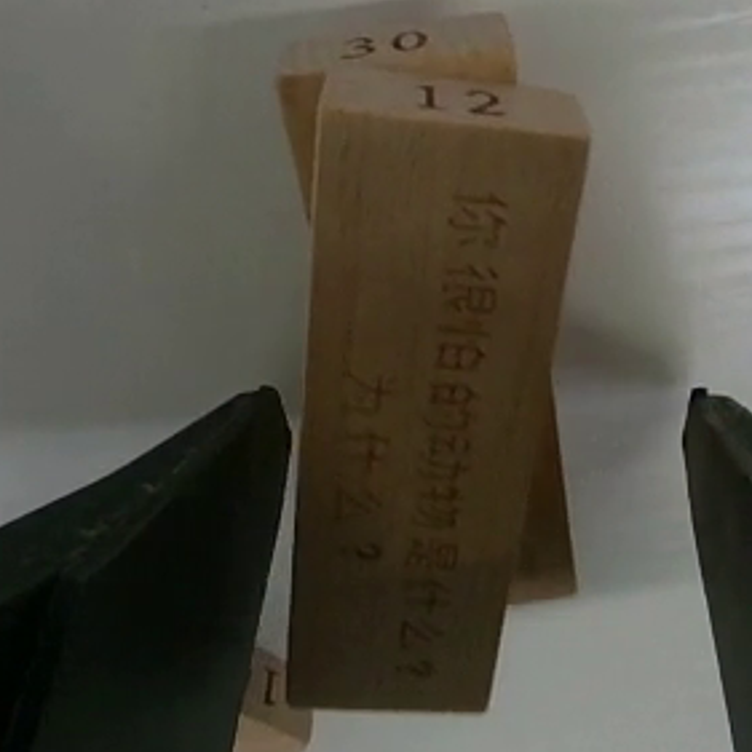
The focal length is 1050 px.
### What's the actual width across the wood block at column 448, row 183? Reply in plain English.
The wood block at column 448, row 183 is roughly 0.025 m across.

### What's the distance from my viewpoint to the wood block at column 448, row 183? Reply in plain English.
From the viewpoint of this photo, the wood block at column 448, row 183 is 0.100 m away.

